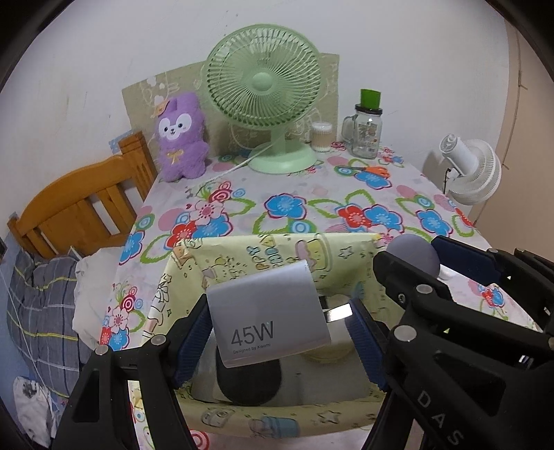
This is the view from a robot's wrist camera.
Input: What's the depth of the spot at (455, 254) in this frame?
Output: approx. 0.098 m
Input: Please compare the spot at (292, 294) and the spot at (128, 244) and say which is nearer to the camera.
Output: the spot at (292, 294)
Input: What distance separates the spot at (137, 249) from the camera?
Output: approx. 0.324 m
